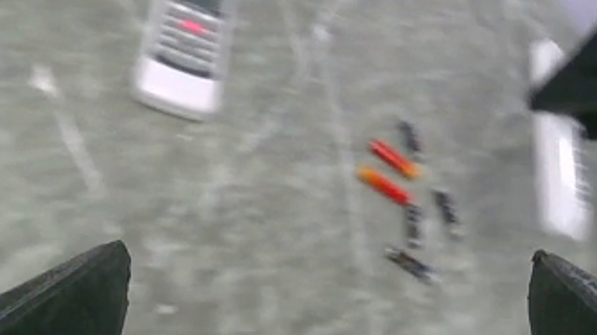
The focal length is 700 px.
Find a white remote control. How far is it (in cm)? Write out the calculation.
Location: (183, 60)
Edges: (145, 29), (228, 50)
Size in the image = √((228 - 145)² + (50 - 29)²) = 86 px
Actual size ≈ 5.8 cm
Distance = focal length × actual size / size in the image = 700 × 5.8 / 86 = 47.2 cm
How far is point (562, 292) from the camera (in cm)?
12.6
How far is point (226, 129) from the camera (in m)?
0.484
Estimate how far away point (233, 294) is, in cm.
42.5
